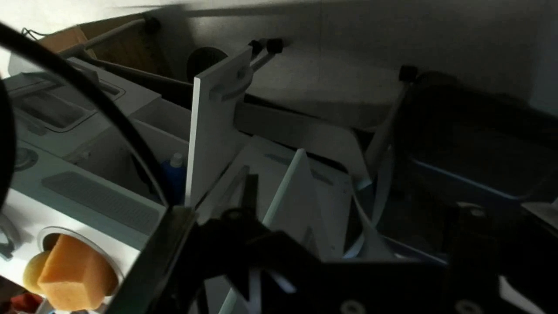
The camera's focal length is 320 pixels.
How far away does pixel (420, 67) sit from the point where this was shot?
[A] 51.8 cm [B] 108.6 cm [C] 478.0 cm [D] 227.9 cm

[B]

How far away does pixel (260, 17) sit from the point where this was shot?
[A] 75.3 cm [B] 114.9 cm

[B]

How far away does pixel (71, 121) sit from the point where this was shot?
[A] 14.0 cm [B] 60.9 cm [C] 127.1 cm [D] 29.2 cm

[B]

